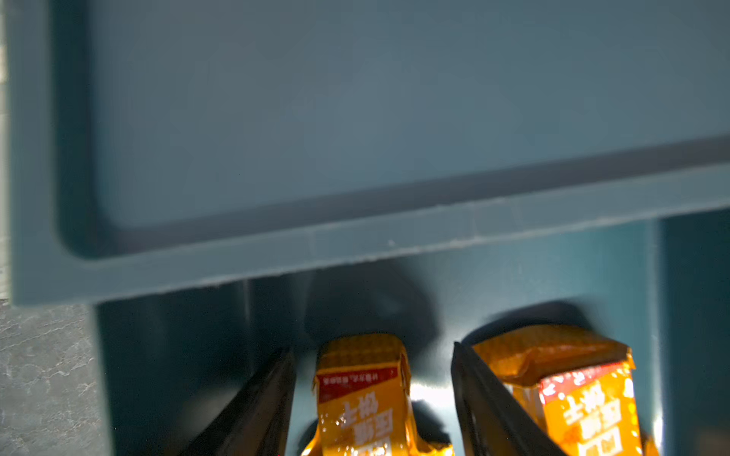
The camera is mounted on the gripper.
<question>please estimate depth for the spot at pixel column 499, row 353</question>
<answer>9.7 centimetres</answer>
<question>What depth does the camera see the spot at pixel column 515, row 307 at?</question>
<answer>10.7 centimetres</answer>
<question>What's the depth to the spot at pixel column 311, row 349?</question>
<answer>10.8 centimetres</answer>
<question>Has the spot at pixel column 469, row 427 got more than 20 centimetres of space between it and the camera?</question>
<answer>No</answer>
<question>Does the gap between the lens and the spot at pixel column 339, row 276 exceed 20 centimetres?</question>
<answer>No</answer>
<question>Depth reading at the spot at pixel column 264, row 338?</question>
<answer>10.5 centimetres</answer>
